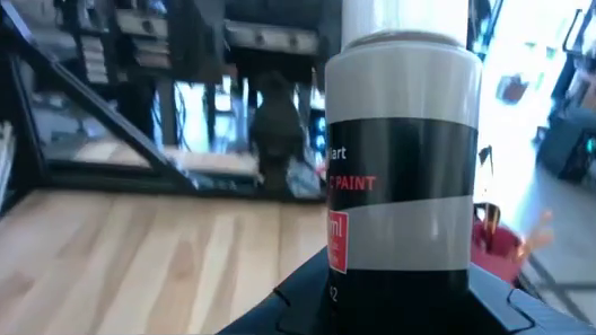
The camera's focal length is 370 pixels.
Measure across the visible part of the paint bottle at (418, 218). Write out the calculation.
True span ~ 3.0 cm
Opposite edges: (327, 218), (471, 218)
Span in the image = 471 - 327 = 144 px
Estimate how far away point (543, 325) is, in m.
0.062
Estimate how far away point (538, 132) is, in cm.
383.5
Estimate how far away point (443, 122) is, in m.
0.069
